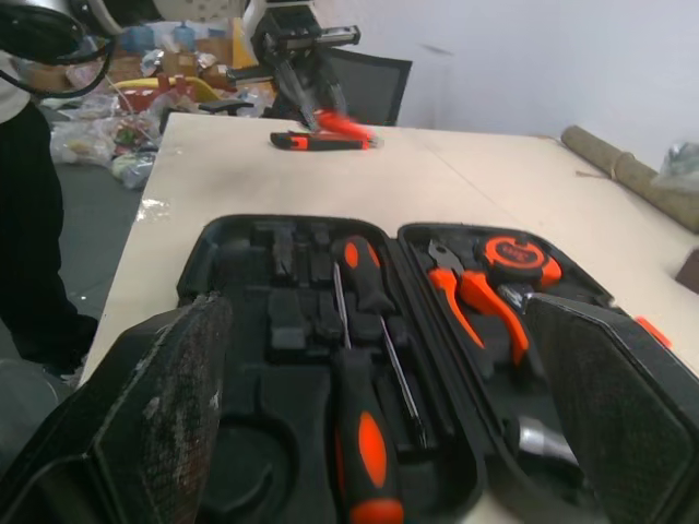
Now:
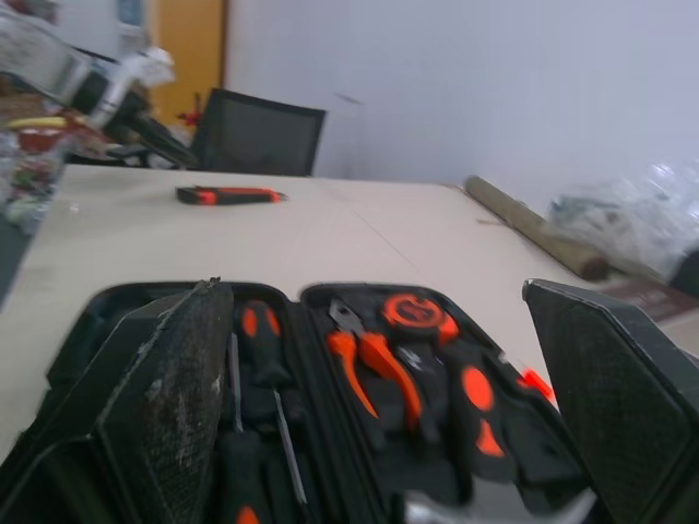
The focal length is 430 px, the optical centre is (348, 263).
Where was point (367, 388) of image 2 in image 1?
[470, 321]
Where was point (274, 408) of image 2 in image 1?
[381, 331]
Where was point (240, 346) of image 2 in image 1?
[343, 276]
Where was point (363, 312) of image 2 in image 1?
[461, 252]
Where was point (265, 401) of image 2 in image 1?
[372, 324]
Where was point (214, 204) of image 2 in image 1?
[307, 150]
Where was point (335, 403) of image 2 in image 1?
[441, 331]
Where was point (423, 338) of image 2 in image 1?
[525, 279]
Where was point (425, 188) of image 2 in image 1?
[517, 139]
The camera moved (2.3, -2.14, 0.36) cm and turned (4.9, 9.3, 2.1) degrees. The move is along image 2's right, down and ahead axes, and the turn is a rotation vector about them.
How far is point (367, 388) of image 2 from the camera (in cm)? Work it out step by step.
In image 1: (470, 321)
Lens distortion: small
With the camera's turn undone = (470, 321) rotated by (-4.9, -9.3, -2.1) degrees = (401, 353)
Disparity in y = 353 - 388 = -35 px
Pixels from centre = 353 - 263 = 90 px
Depth = (focal length · move down - pixels from centre · move ahead) / disparity = (430 · (-2.14) - 90 · 0.36) / (-35) = (-920.2 - 32.4) / (-35) = -952.6 / (-35) = 27.2 cm
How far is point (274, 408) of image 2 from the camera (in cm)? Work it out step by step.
In image 1: (381, 331)
Lens distortion: small
With the camera's turn undone = (381, 331) rotated by (-4.9, -9.3, -2.1) degrees = (314, 369)
Disparity in x = 314 - 274 = 40 px
Pixels from centre = 314 - 348 = -34 px
Depth = (focal length · move right - pixels from centre · move ahead) / disparity = (430 · 2.3 - (-34) · 0.36) / 40 = (989 - (-12.24)) / 40 = 1001.24 / 40 = 25.0 cm
